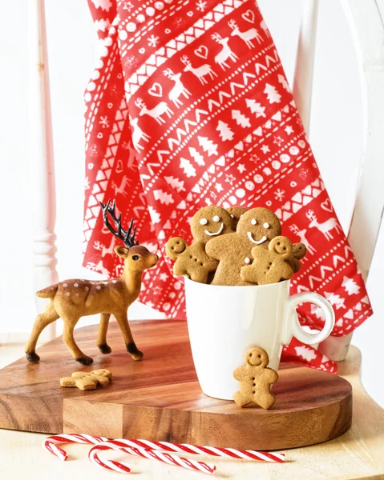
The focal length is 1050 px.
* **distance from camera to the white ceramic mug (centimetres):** 70.8
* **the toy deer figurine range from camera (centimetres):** 78.6
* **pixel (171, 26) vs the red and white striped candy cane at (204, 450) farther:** pixel (171, 26)
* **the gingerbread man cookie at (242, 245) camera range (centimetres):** 73.2
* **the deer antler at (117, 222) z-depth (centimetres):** 80.7
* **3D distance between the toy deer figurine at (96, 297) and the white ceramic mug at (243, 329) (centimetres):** 13.3
